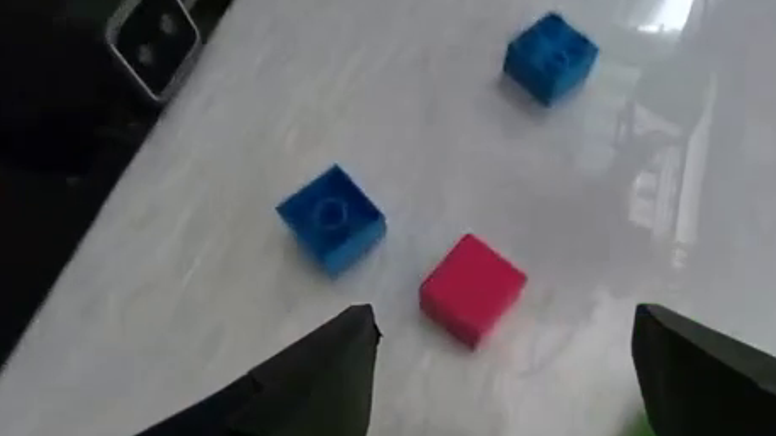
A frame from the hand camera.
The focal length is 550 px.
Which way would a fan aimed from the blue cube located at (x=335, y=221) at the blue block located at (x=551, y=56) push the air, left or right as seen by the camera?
Right
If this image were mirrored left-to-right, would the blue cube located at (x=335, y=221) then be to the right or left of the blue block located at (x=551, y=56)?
Right
